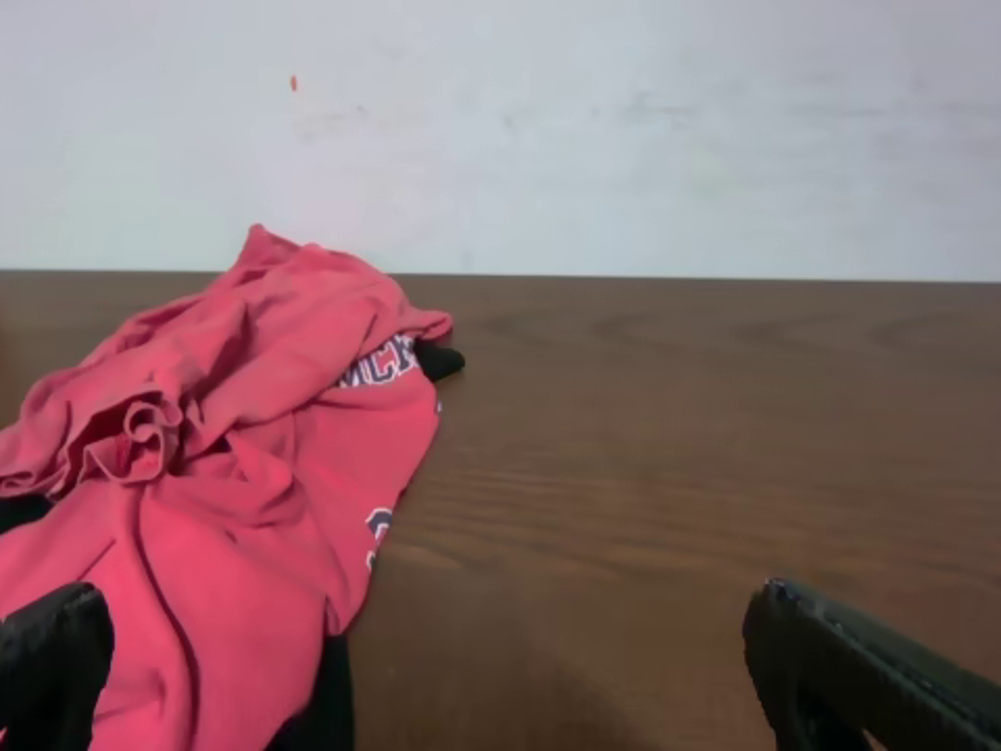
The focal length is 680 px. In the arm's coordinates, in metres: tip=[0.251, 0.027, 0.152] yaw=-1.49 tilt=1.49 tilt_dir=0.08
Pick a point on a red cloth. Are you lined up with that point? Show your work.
Red cloth: at (224, 445)
Going straight down, the gripper lands: below the image
Gap right in the image ≈ -0.099 m
Gap up in the image ≈ 0.194 m
Image right, in the arm's axes = (cos(yaw), sin(yaw)) = (cos(-1.49), sin(-1.49)) = (0.081, -0.997)
Image up, in the arm's axes = (-sin(yaw), cos(yaw)) = (0.997, 0.081)
Move = gap right × image right + gap up × image up = -0.099 × (0.081, -0.997) + 0.194 × (0.997, 0.081) = (0.185, 0.114) m
Goal = tip + move = (0.251, 0.027) + (0.185, 0.114) = (0.436, 0.141) m
Length of the move = √(0.185² + 0.114²) = 0.217 m
Lined up (within 0.02 m)? 0.217 ≥ 0.02, so no
